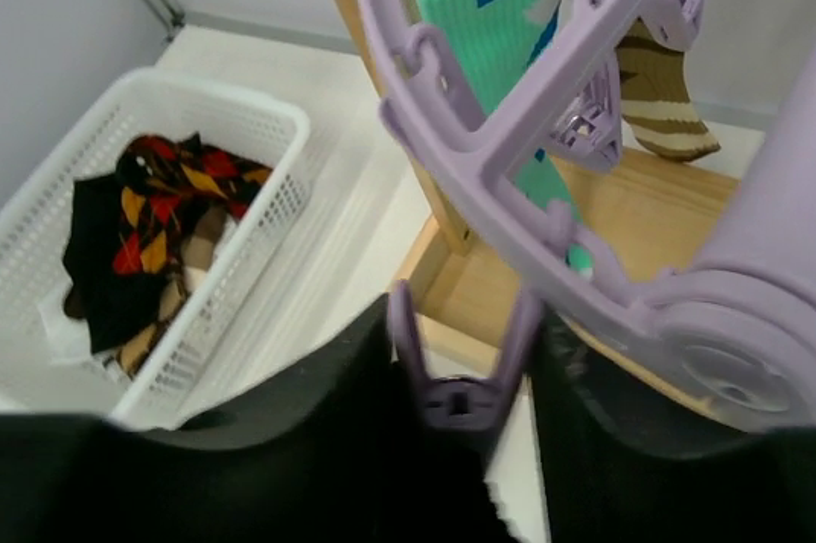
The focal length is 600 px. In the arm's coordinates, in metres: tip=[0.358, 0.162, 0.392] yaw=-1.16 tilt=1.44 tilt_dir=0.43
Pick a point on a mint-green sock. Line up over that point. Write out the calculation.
Mint-green sock: pixel (495, 12)
Where the gripper would land: (546, 501)
Gap right in the image: about 0.009 m, after correcting for the viewing angle (in raw pixels, the point is left of the landing spot)
Gap up in the image: about 0.152 m
Image right, in the arm's axes = (cos(yaw), sin(yaw)) = (cos(-1.16), sin(-1.16)) = (0.399, -0.917)
Image up, in the arm's axes = (-sin(yaw), cos(yaw)) = (0.917, 0.399)
Move = gap right * image right + gap up * image up = 0.009 * (0.399, -0.917) + 0.152 * (0.917, 0.399) = (0.143, 0.052) m
New position = tip + move = (0.358, 0.162) + (0.143, 0.052) = (0.501, 0.214) m
Length of the move = sqrt(0.143^2 + 0.052^2) = 0.152 m
Already lined up (within 0.02 m)? 0.152 >= 0.02, so no
